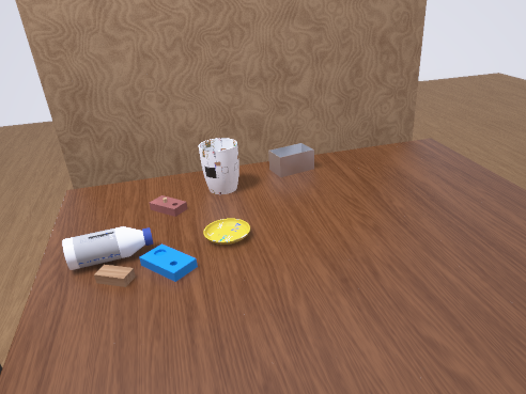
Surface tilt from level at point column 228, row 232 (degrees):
1
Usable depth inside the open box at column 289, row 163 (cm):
5
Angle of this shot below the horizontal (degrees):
26
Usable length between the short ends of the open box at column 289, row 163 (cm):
9
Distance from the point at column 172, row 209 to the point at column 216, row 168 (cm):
13
